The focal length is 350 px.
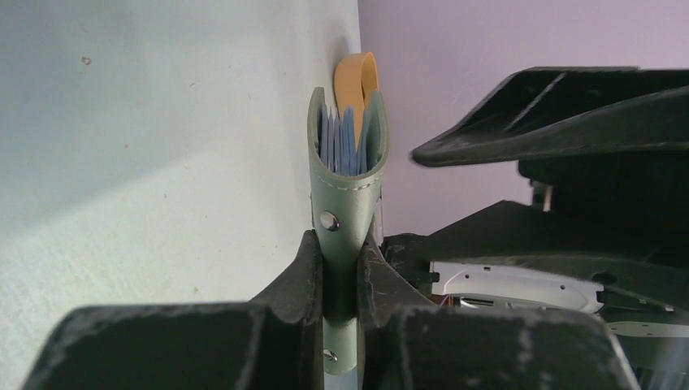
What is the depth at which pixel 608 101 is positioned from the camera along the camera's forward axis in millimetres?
147

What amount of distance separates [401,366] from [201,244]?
0.26 meters

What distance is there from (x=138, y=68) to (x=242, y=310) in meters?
0.22

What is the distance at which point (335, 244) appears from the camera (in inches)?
4.20

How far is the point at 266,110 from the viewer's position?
0.34 m

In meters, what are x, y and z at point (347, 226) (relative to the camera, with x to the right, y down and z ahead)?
(0.000, 0.009, 0.104)

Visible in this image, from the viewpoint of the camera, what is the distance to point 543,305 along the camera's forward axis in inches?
16.56

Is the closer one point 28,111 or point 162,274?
point 28,111

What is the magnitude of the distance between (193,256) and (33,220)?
0.11 m

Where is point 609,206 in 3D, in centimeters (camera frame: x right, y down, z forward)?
(12.6, 0.5, 16.5)

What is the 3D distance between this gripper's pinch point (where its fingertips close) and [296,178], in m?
0.27

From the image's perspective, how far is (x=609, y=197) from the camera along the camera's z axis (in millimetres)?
163

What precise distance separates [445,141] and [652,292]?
0.359ft

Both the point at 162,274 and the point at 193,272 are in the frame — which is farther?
the point at 193,272

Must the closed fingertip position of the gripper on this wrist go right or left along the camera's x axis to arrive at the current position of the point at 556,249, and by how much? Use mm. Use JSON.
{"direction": "right", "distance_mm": 96}

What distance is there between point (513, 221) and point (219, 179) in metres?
0.21

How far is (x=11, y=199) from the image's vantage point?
14.9 cm

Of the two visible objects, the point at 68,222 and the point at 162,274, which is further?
the point at 162,274

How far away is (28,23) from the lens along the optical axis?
15.3 cm

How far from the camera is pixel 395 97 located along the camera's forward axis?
28.01 inches

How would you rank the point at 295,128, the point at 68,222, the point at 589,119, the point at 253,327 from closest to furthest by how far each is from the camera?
1. the point at 253,327
2. the point at 589,119
3. the point at 68,222
4. the point at 295,128

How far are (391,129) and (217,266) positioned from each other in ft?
1.77

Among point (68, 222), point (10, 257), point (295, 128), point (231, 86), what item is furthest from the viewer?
point (295, 128)

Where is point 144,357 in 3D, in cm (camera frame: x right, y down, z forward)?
(-1.8, 1.4, 3.1)

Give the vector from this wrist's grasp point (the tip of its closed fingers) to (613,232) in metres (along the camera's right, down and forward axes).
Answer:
(0.126, -0.001, 0.011)

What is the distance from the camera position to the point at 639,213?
155mm

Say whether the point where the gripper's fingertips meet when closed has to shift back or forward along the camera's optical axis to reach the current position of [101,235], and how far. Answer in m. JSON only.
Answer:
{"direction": "forward", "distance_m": 0.038}
